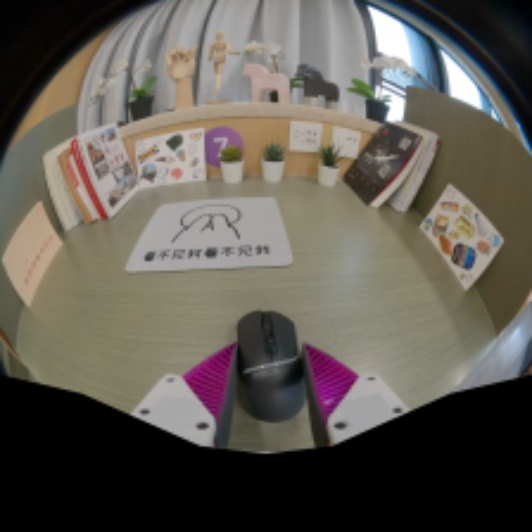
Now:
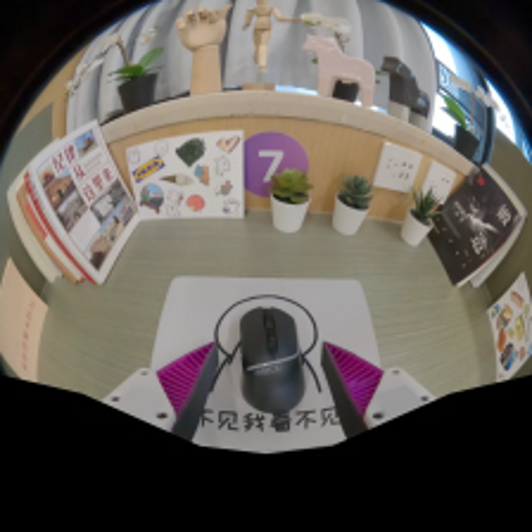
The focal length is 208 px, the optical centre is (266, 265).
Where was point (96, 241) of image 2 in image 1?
[113, 190]
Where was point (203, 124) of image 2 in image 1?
[182, 126]
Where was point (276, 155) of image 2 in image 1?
[224, 140]
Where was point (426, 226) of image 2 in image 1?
[335, 169]
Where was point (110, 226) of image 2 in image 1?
[121, 186]
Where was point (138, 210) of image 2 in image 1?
[139, 182]
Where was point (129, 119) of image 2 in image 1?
[137, 124]
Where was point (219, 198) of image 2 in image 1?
[191, 169]
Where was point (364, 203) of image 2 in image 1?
[279, 159]
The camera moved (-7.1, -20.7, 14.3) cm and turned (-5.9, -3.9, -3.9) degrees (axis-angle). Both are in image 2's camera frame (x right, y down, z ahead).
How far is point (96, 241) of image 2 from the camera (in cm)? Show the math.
Match in image 1: (113, 190)
Lens distortion: too large to triangulate
Depth by eye ~ 24.0 cm
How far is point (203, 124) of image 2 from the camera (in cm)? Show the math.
Match in image 1: (182, 126)
Lens distortion: too large to triangulate
Depth by eye ~ 24.4 cm
